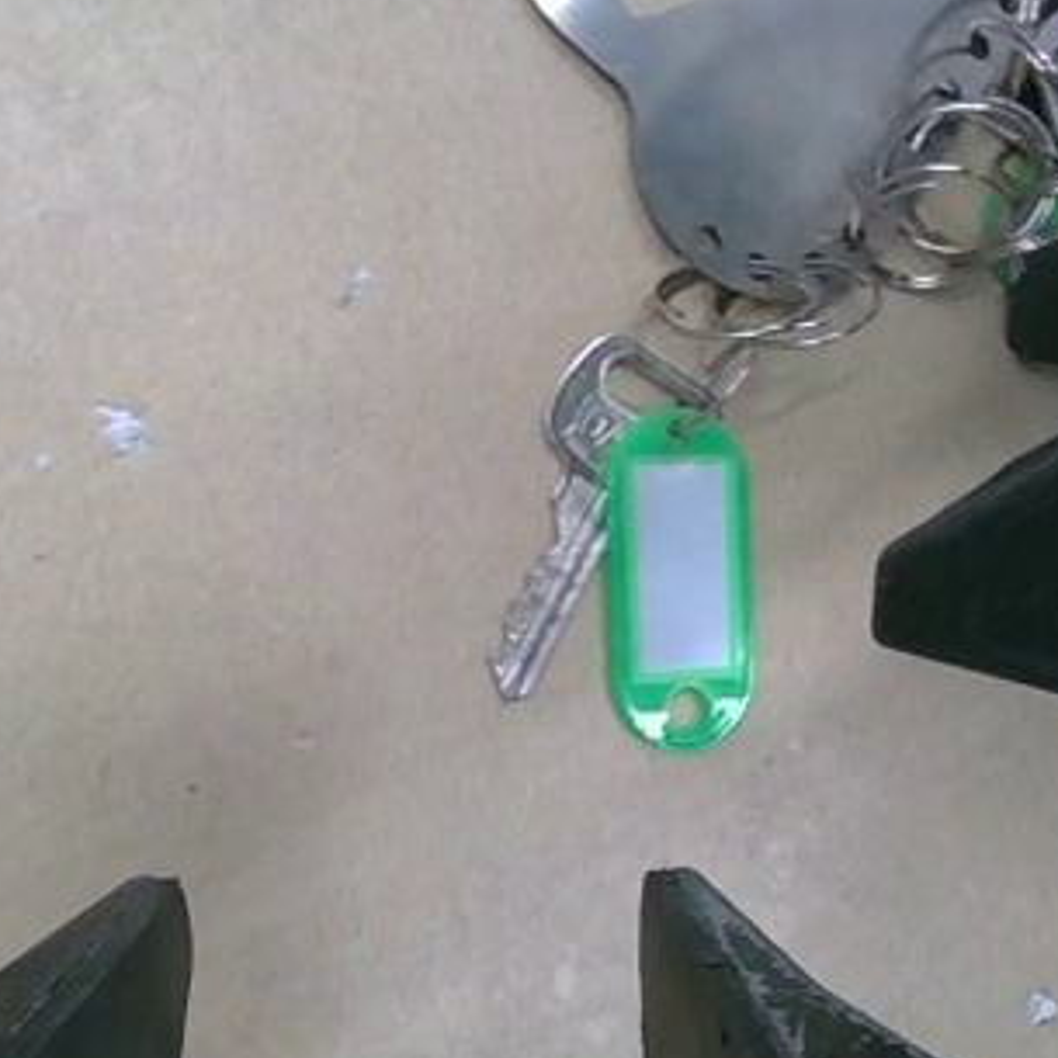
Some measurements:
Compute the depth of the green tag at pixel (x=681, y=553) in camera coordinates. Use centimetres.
About 21.2 cm from the camera.
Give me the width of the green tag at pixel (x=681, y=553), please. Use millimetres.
The green tag at pixel (x=681, y=553): about 21 mm.
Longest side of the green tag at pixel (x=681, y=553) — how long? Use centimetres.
Best guess, 4.9 cm.
